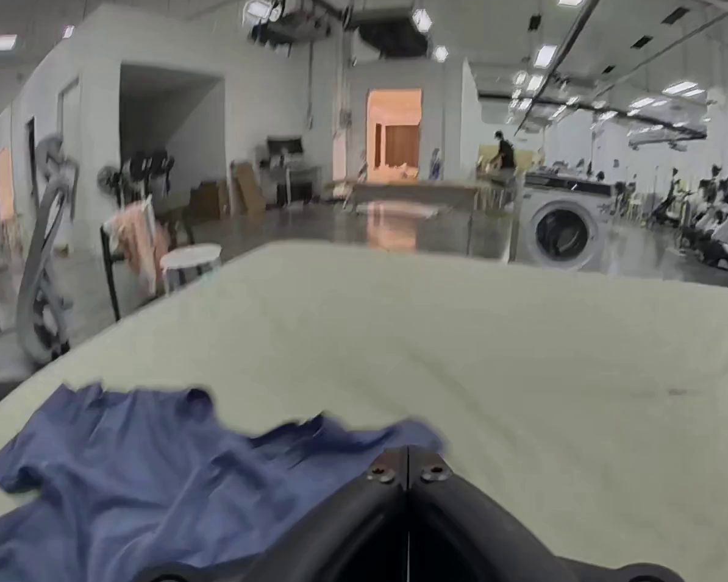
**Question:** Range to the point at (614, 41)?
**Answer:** The camera is 542 centimeters from the point at (614, 41).

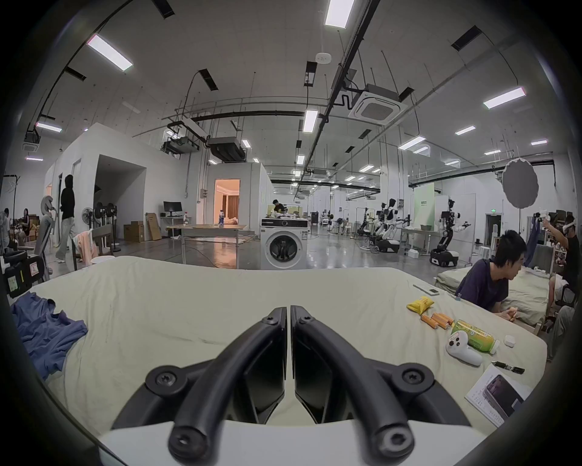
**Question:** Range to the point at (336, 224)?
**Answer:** The camera is 789 centimeters from the point at (336, 224).

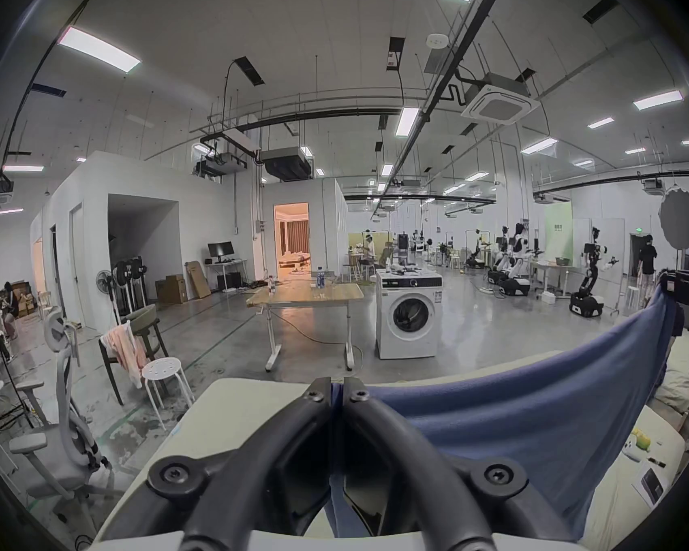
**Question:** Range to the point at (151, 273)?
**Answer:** The camera is 443 centimeters from the point at (151, 273).

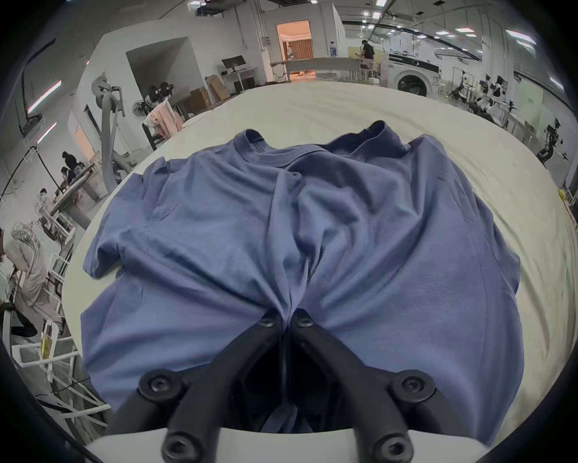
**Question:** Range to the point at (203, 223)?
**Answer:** The camera is 21 centimeters from the point at (203, 223).

